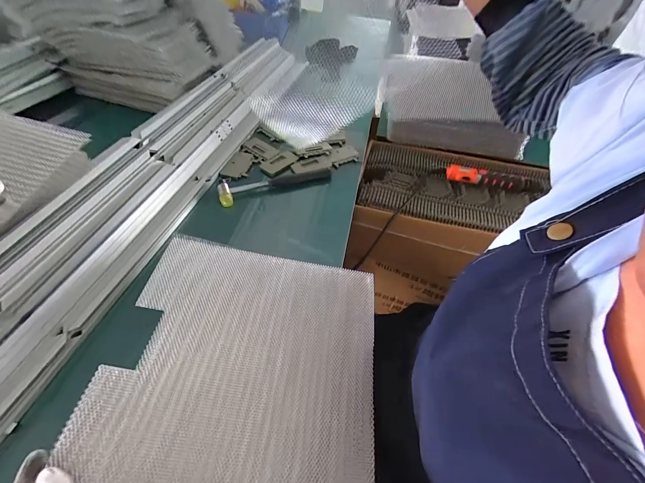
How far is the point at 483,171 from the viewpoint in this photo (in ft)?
2.19

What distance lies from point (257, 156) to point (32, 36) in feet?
2.01

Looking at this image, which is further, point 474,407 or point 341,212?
point 341,212

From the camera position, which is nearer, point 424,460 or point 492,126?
point 424,460

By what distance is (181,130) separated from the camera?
2.057 ft

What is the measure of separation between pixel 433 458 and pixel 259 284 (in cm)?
31.9

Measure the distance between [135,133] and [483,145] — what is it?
78.5 centimetres

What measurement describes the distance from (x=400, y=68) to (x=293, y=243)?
0.68 m

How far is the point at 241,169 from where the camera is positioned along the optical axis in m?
0.63

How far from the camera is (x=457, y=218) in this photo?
624mm

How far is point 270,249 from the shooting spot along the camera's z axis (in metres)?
1.04

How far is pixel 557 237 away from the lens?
0.720 ft

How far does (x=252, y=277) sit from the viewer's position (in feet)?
1.56

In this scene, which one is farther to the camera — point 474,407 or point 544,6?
point 544,6

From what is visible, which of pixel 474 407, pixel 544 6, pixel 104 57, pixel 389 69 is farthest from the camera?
pixel 389 69

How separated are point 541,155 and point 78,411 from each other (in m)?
0.97

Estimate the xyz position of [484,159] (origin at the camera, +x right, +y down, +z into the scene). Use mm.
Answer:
(417, -210, 746)

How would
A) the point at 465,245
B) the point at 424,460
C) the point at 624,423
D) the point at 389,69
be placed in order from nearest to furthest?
the point at 624,423, the point at 424,460, the point at 465,245, the point at 389,69

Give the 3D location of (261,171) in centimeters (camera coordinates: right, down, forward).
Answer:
(-13.2, -15.2, 62.6)

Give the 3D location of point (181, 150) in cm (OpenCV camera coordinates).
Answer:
(-28.7, -18.4, 58.9)

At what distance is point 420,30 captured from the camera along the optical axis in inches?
72.95

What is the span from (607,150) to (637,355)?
17.3 centimetres

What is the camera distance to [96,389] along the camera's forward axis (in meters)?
0.32
